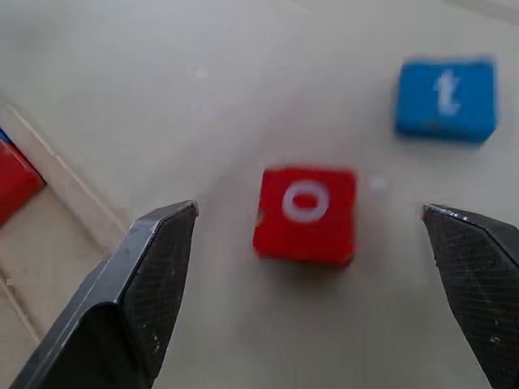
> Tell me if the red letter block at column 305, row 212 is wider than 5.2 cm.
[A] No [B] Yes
[A]
